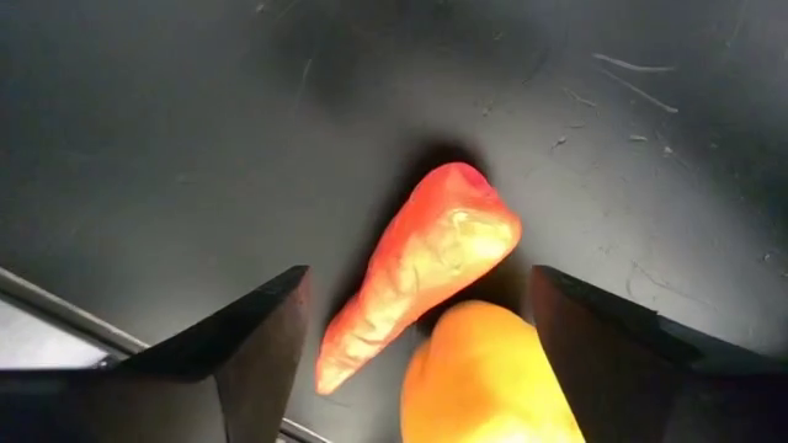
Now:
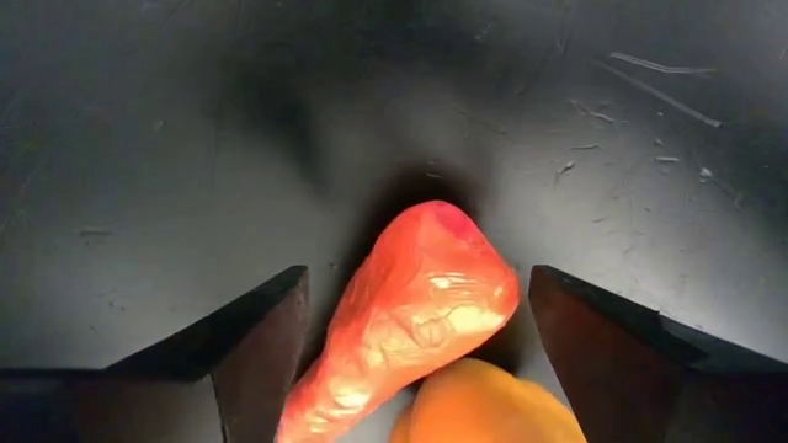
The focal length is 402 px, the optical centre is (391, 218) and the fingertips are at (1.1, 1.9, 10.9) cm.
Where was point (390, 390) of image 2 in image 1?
[417, 311]
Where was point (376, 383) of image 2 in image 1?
[407, 303]
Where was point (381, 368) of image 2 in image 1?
[412, 288]
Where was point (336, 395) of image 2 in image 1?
[372, 317]
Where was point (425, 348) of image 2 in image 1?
[448, 270]
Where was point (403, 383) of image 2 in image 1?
[428, 304]
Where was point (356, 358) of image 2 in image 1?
[394, 279]
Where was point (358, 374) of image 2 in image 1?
[394, 295]
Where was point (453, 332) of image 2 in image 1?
[470, 257]
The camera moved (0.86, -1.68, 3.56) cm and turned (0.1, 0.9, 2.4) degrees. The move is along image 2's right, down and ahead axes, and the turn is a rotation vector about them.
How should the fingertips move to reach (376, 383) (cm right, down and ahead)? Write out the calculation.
Same point in image 1: (407, 303)
Lens distortion: small
With the camera's turn undone = (407, 303) rotated by (-0.1, -0.9, -2.4) degrees = (404, 303)
Shift in y = 303 - 383 = -80 px
Pixels from centre = 303 - 218 = 85 px
Depth = (focal length · move down - pixels from centre · move ahead) / shift = (402 · (-1.68) - 85 · 3.56) / (-80) = (-675.36 - 302.6) / (-80) = -977.96 / (-80) = 12.2 cm
Right of the camera = (x - centre x) · depth / focal length = (376 - 391) · 12.2 / 402 = -0.5 cm
Down from the camera = (y - centre y) · depth / focal length = (383 - 218) · 12.2 / 402 = 5.0 cm
From the fingertips = (right, down, depth) - fingertips = (-0.5, 5.0, 12.2) - (1.1, 1.9, 10.9) = (-1.6, 3.1, 1.3) cm
Between the fingers? no
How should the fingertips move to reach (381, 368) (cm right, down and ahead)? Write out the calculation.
Same point in image 1: (412, 288)
Lens distortion: small
With the camera's turn undone = (412, 288) rotated by (-0.1, -0.9, -2.4) degrees = (409, 288)
Shift in y = 288 - 368 = -80 px
Pixels from centre = 288 - 218 = 70 px
Depth = (focal length · move down - pixels from centre · move ahead) / shift = (402 · (-1.68) - 70 · 3.56) / (-80) = (-675.36 - 249.2) / (-80) = -924.56 / (-80) = 11.6 cm
Right of the camera = (x - centre x) · depth / focal length = (381 - 391) · 11.6 / 402 = -0.3 cm
Down from the camera = (y - centre y) · depth / focal length = (368 - 218) · 11.6 / 402 = 4.3 cm
From the fingertips = (right, down, depth) - fingertips = (-0.3, 4.3, 11.6) - (1.1, 1.9, 10.9) = (-1.4, 2.4, 0.7) cm
Between the fingers? no
